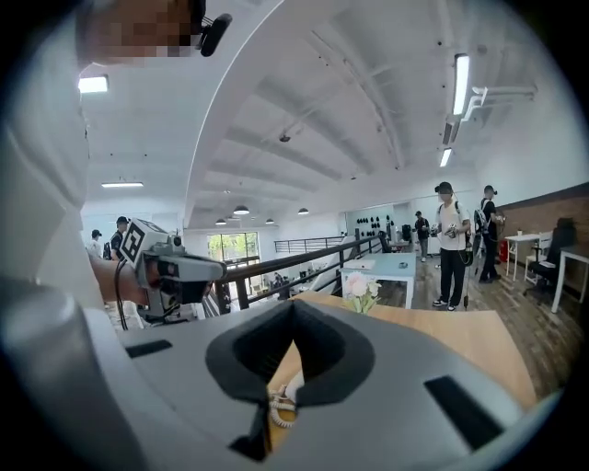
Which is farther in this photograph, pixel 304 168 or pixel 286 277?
pixel 286 277

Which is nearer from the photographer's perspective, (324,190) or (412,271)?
(412,271)

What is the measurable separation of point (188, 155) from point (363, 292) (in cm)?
455.9

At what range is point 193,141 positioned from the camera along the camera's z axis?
251.3cm

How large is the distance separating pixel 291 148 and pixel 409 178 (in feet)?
15.048

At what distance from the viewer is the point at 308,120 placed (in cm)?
248.6

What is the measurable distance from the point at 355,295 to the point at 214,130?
5.033 feet

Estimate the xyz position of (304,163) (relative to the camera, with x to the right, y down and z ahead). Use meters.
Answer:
(0.356, -2.451, 4.577)

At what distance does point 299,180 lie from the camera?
20.263ft

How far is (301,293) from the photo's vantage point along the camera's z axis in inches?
40.08

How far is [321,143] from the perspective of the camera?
361.5cm

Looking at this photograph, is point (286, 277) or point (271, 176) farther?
point (286, 277)

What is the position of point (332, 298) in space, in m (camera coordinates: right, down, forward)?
(0.261, 0.445, 0.871)

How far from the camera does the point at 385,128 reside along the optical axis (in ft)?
7.609

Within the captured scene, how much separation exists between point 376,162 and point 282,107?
4.144 m

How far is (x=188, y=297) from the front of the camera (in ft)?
0.660

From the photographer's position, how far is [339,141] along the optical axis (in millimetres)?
3336
